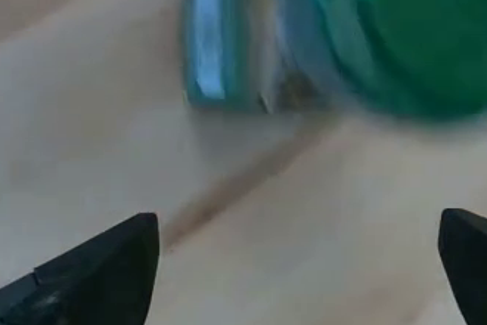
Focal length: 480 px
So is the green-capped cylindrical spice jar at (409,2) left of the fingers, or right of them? right
